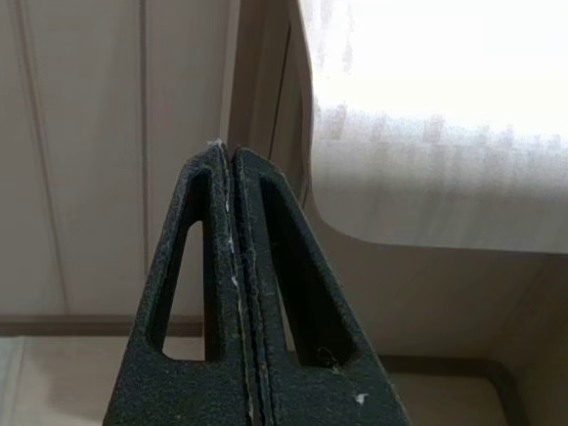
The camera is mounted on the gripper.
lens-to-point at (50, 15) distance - 52.7 centimetres
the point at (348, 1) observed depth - 34.9 centimetres
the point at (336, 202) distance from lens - 31.8 centimetres
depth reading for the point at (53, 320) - 89.8 centimetres
